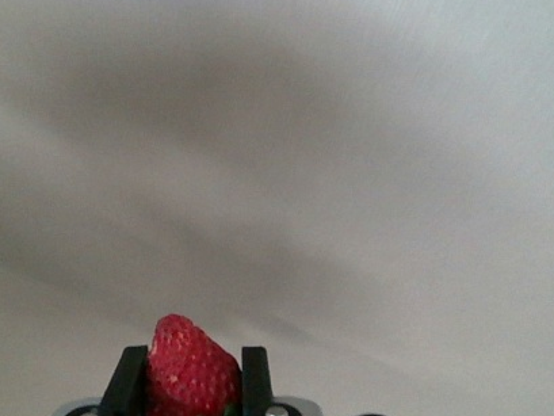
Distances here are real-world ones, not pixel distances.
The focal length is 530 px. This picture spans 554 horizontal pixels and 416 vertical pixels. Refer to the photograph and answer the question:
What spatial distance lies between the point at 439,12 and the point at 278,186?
0.222ft

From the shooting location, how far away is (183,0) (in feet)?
0.48

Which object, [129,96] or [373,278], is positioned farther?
[373,278]

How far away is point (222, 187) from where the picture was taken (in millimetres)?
170

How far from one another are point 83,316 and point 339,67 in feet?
0.42

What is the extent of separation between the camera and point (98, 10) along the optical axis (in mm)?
149

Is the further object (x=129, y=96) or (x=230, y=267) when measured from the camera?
(x=230, y=267)

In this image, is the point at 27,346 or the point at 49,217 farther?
the point at 27,346

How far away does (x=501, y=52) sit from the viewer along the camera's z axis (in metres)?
0.15

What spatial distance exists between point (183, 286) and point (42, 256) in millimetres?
52

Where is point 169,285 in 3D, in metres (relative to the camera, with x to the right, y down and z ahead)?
(-0.038, 0.028, 0.184)

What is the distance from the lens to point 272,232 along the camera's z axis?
175mm

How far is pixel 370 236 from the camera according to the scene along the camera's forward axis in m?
0.17

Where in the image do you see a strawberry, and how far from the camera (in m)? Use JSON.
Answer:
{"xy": [191, 381], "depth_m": 0.131}

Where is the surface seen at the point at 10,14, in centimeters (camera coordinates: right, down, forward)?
(-8.0, -5.8, 15.0)

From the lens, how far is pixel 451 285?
181 millimetres

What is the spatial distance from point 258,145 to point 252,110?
11mm

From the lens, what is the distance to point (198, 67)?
155 mm
